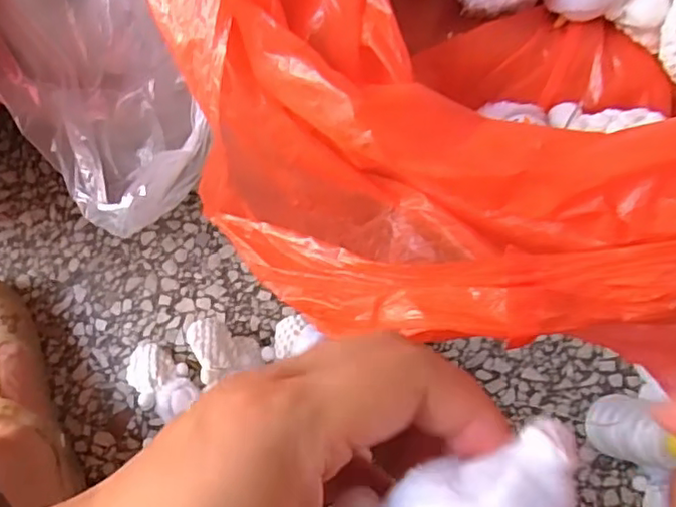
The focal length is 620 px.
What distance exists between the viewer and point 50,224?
574mm

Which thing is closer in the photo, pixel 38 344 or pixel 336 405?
pixel 336 405

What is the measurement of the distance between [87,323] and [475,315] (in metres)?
0.476

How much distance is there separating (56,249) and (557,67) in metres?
0.471

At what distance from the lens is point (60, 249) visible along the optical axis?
57.3cm

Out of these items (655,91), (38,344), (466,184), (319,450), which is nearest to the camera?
(319,450)

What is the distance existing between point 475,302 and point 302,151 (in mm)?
98

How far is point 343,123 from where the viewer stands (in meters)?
0.223

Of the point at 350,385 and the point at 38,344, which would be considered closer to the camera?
the point at 350,385

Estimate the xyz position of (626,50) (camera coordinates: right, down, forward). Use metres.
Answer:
(0.117, -0.083, 0.285)

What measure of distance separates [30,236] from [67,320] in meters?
0.090

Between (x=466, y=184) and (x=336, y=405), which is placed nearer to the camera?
(x=336, y=405)

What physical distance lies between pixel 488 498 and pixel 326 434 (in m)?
0.037

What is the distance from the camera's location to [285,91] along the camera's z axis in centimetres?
23.3

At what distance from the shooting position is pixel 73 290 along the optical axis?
56.8 cm

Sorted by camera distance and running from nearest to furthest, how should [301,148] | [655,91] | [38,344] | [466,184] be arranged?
1. [466,184]
2. [301,148]
3. [655,91]
4. [38,344]

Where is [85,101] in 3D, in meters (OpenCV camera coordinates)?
(-0.175, -0.103, 0.417)

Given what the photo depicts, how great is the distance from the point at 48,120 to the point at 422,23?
0.266 metres

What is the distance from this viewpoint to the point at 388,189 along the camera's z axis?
0.254 meters

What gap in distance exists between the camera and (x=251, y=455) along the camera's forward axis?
4.93 inches

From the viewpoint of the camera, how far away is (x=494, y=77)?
0.280 meters

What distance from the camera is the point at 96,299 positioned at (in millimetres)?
571

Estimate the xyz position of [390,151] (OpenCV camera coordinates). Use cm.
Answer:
(1.7, -3.4, 22.3)
